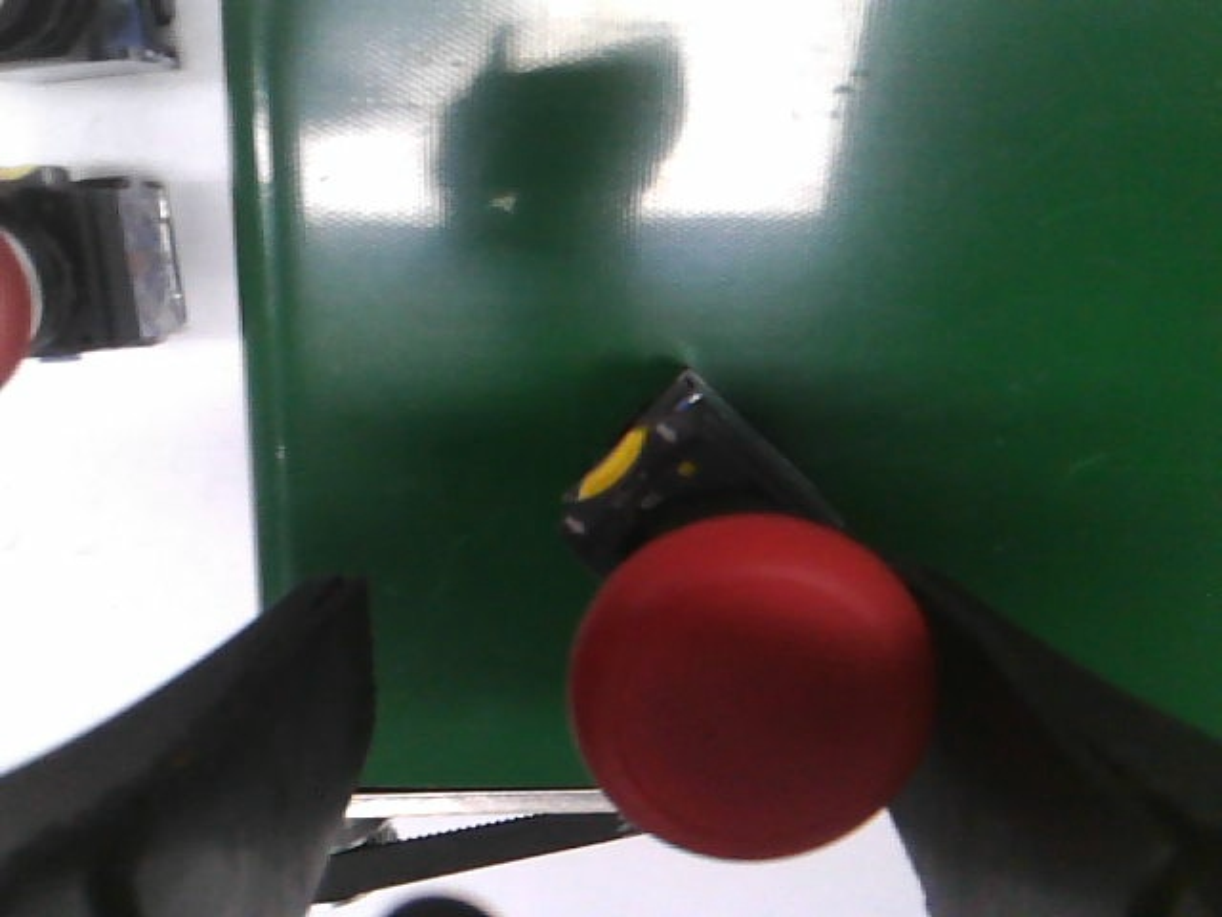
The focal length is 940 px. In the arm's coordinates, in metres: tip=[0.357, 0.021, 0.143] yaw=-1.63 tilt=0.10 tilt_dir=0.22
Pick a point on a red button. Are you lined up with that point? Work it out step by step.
Red button: pixel (753, 679)
Going straight down, the gripper lands at: (609, 687)
Gap right in the image ≈ 0.014 m
Gap up in the image ≈ 0.011 m
Image right, in the arm's axes = (cos(yaw), sin(yaw)) = (cos(-1.63), sin(-1.63)) = (-0.059, -0.998)
Image up, in the arm's axes = (-sin(yaw), cos(yaw)) = (0.998, -0.059)
Move = gap right · image right + gap up · image up = 0.014 · (-0.059, -0.998) + 0.011 · (0.998, -0.059) = (0.010, -0.015) m
Goal = tip + move = (0.357, 0.021) + (0.010, -0.015) = (0.367, 0.006) m
Distance to move = √(0.010² + (-0.015)²) = 0.018 m
Lined up (within 0.02 m)? 0.018 < 0.02, so yes
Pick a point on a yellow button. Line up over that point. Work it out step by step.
Yellow button: pixel (617, 463)
Going straight down, the gripper lands at: (609, 687)
Gap right in the image ≈ 0.000 m
Gap up in the image ≈ 0.019 m
Image right, in the arm's axes = (cos(yaw), sin(yaw)) = (cos(-1.63), sin(-1.63)) = (-0.059, -0.998)
Image up, in the arm's axes = (-sin(yaw), cos(yaw)) = (0.998, -0.059)
Move = gap right · image right + gap up · image up = 0.000 · (-0.059, -0.998) + 0.019 · (0.998, -0.059) = (0.019, -0.001) m
Goal = tip + move = (0.357, 0.021) + (0.019, -0.001) = (0.376, 0.020) m
Distance to move = √(0.019² + (-0.001)²) = 0.019 m
Lined up before moving (within 0.02 m)? 0.019 < 0.02, so yes
